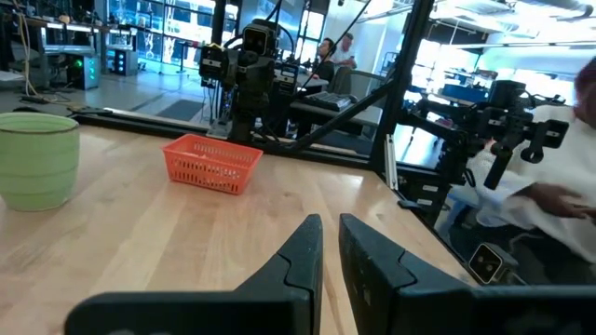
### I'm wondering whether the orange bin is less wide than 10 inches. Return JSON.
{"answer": true}

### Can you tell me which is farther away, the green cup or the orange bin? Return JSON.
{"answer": "orange bin"}

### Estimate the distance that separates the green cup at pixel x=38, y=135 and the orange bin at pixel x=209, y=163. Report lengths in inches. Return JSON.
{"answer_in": 8.4}

